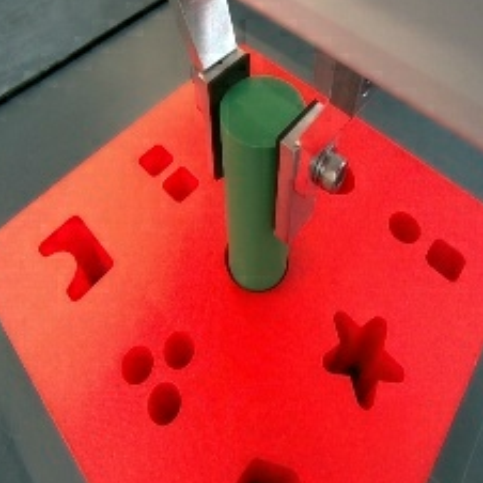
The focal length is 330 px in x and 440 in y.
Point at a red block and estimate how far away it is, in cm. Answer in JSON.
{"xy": [172, 387], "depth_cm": 15.4}
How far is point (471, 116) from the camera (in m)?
0.064
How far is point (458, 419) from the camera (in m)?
0.194
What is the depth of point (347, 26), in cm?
7.3
